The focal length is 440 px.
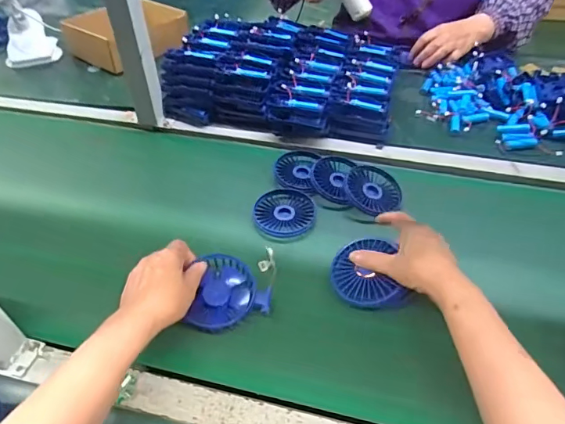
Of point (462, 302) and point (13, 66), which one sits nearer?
point (462, 302)

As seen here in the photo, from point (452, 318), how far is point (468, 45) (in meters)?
0.603

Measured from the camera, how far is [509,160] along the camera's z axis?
2.170 ft

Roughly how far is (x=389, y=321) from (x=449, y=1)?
697 millimetres

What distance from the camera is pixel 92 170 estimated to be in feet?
3.188

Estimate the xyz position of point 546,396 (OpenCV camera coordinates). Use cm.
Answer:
(20.1, 14.0, 33.8)

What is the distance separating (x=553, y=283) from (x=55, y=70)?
3.294 feet

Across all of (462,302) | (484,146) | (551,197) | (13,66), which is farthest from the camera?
(13,66)

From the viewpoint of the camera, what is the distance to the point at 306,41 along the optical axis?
33.35 inches

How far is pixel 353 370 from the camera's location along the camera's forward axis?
0.515m

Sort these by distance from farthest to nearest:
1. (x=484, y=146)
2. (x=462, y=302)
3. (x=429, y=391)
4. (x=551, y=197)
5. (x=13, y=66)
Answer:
(x=13, y=66) > (x=484, y=146) > (x=551, y=197) > (x=429, y=391) > (x=462, y=302)

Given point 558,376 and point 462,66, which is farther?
point 462,66

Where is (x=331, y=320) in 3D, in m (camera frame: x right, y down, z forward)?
(0.059, 0.131, 0.538)

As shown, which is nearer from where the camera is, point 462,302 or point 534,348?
point 462,302

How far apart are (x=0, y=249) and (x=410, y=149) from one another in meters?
0.714

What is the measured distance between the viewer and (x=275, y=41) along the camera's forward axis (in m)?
0.827

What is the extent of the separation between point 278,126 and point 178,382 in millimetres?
430

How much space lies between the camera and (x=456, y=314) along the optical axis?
40.9 centimetres

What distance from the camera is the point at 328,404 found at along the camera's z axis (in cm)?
51.1

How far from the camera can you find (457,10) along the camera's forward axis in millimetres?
894

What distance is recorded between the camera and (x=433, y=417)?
455 millimetres

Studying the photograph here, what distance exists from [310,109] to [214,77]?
17.6cm

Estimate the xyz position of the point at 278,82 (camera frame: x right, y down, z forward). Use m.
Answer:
(-0.007, -0.214, 0.734)
